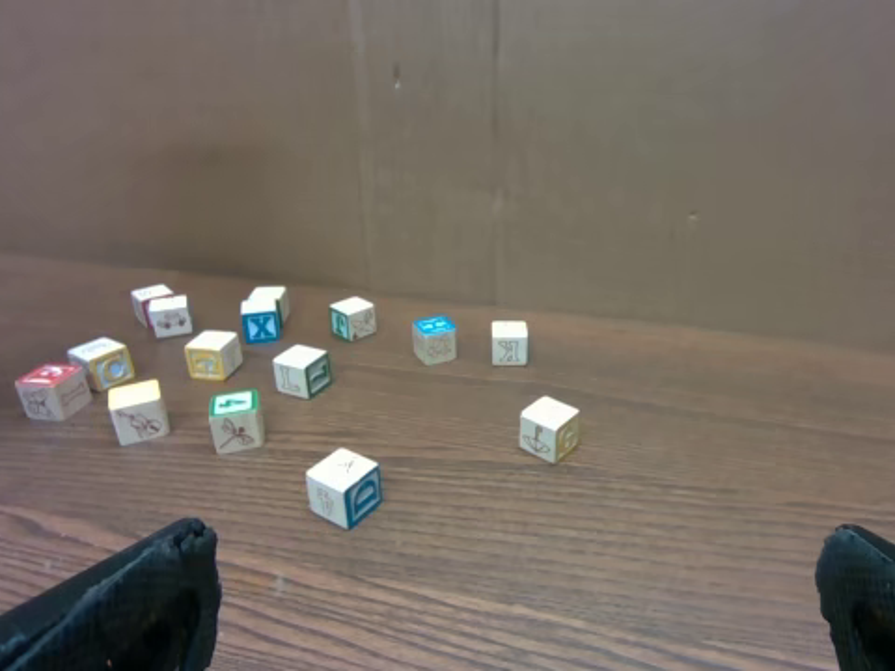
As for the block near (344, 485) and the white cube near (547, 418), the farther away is the white cube.
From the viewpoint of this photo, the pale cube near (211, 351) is 48.2 centimetres away.
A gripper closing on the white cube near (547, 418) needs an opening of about 3.9 centimetres.
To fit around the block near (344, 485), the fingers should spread 4.4 centimetres.
